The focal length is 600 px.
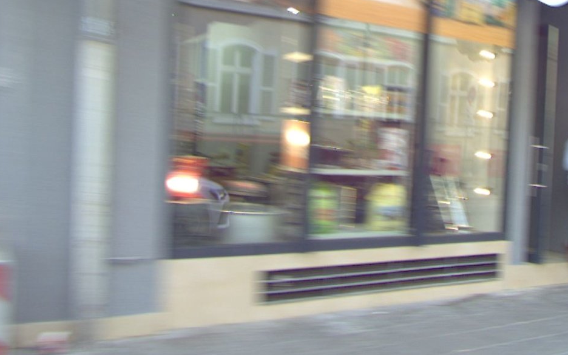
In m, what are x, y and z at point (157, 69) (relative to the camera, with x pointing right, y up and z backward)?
(-0.86, 0.71, -4.08)

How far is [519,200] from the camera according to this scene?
5.96 meters

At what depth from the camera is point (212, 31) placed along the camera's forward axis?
1372cm

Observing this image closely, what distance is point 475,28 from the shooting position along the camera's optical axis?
551 cm

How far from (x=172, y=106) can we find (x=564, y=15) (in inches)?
184

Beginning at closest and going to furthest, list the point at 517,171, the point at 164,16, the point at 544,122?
1. the point at 164,16
2. the point at 517,171
3. the point at 544,122

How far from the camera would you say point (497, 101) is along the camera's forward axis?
5.94 m

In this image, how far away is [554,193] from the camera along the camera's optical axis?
6786 mm

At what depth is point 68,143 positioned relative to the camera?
153 inches

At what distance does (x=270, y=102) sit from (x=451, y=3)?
6.78 meters

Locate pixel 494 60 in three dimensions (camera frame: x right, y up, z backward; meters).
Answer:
(2.14, 1.14, -5.94)

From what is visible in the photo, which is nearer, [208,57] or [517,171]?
[517,171]

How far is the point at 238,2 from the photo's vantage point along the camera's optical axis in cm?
433

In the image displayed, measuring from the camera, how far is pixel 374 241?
5117mm

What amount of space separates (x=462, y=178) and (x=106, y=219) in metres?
3.87

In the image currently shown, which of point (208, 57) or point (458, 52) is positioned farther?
point (208, 57)

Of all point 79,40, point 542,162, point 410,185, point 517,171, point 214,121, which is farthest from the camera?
point 214,121

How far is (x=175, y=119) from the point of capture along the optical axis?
5.01m

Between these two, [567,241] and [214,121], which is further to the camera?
[214,121]

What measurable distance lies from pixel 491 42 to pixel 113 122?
362cm

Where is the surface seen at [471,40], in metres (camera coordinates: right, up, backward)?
(1.76, 1.23, -5.47)

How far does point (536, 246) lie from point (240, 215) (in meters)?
3.25

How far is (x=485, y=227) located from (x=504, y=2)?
2.17 metres
